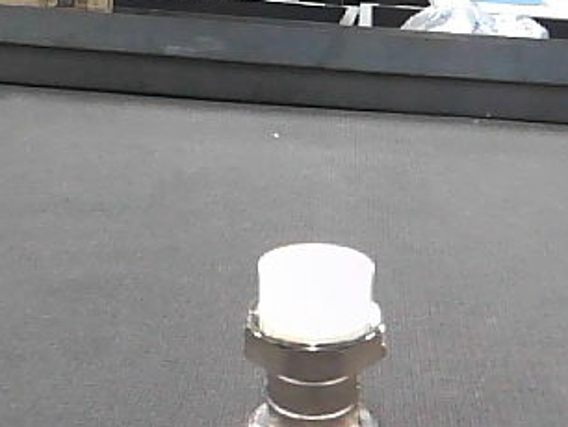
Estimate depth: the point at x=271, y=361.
Depth: 30.4 cm.
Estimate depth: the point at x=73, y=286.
Depth: 52.6 cm.
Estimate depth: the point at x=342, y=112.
Depth: 92.7 cm.
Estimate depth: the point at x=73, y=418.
Depth: 40.1 cm.
